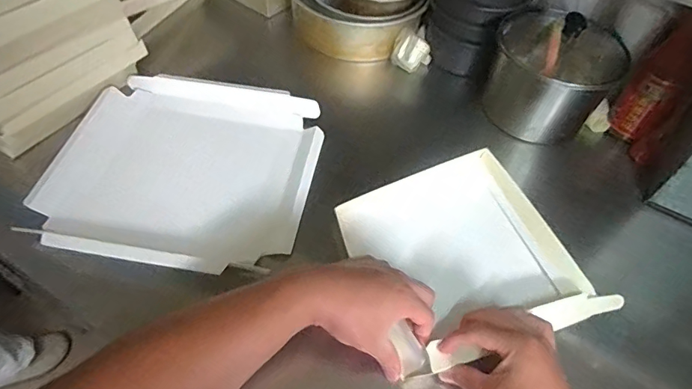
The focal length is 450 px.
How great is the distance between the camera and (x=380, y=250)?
0.56 m

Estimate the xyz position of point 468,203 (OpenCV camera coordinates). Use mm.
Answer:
(160, 12, 581)

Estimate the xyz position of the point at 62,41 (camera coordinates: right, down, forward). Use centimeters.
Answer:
(-34.6, -18.7, 56.6)

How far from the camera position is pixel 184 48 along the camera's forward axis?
2.873 feet

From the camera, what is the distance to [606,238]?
28.48 inches

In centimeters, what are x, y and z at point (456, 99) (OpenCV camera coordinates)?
(20.0, -17.0, 80.7)

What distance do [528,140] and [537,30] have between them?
18.0 centimetres

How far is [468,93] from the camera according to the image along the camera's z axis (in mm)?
797

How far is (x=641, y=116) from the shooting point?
26.32 inches

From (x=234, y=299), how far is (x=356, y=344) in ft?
0.41

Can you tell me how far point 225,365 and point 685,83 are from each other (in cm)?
71.6

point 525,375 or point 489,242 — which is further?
point 489,242

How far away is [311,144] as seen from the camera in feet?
2.13

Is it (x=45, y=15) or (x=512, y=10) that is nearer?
(x=45, y=15)

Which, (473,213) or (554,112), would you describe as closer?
(473,213)

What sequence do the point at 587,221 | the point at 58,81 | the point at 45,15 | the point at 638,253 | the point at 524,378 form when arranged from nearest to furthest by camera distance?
1. the point at 524,378
2. the point at 45,15
3. the point at 58,81
4. the point at 638,253
5. the point at 587,221

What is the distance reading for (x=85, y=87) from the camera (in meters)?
0.63

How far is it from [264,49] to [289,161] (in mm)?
364

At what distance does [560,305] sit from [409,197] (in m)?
0.22

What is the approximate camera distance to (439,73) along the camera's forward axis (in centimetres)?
80.7

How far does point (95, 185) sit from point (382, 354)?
43.3 cm

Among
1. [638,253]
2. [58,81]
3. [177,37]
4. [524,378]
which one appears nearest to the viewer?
[524,378]

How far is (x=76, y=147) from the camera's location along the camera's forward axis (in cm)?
61.9
